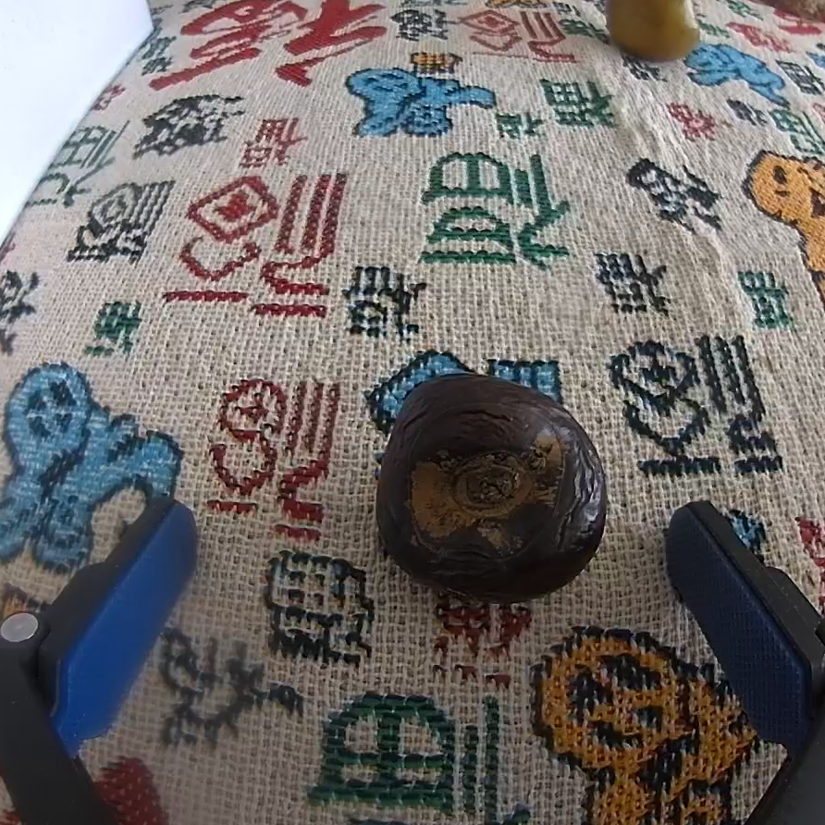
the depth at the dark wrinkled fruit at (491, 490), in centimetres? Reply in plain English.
The z-distance from the camera to the dark wrinkled fruit at (491, 490) is 8.8cm.
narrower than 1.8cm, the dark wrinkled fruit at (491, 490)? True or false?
False.
